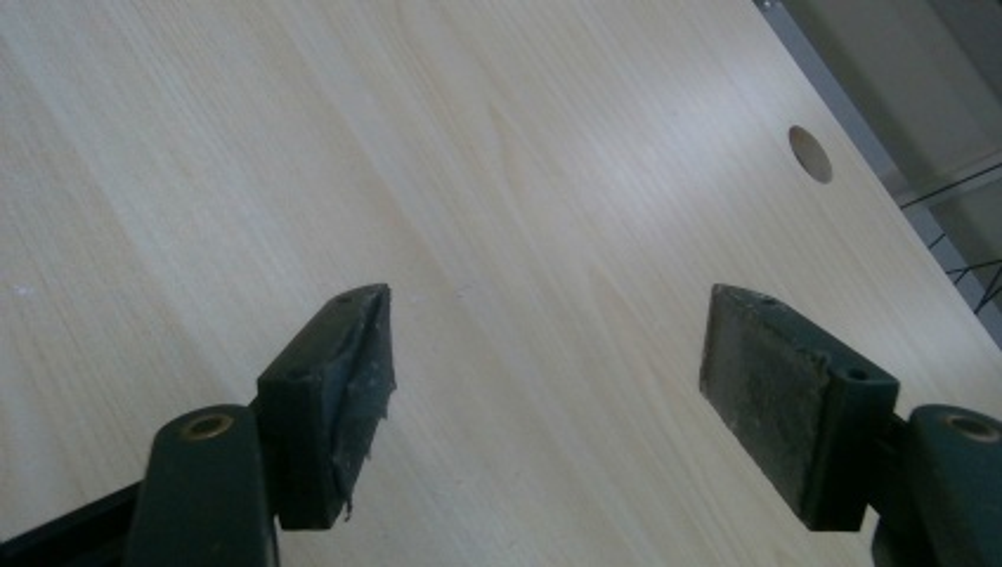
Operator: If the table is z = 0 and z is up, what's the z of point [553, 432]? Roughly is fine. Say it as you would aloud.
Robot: zero inches
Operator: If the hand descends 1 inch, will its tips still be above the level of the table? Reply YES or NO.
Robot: YES
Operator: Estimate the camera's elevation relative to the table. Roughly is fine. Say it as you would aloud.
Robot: six inches
